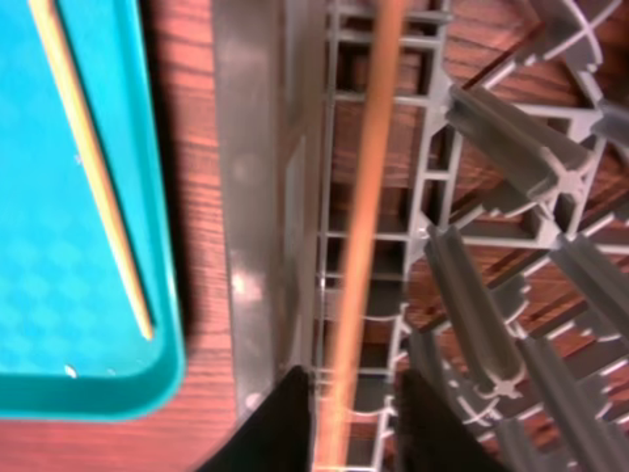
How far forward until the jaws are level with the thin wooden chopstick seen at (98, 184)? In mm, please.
around 88 mm
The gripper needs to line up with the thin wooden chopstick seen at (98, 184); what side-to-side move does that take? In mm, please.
left 101 mm
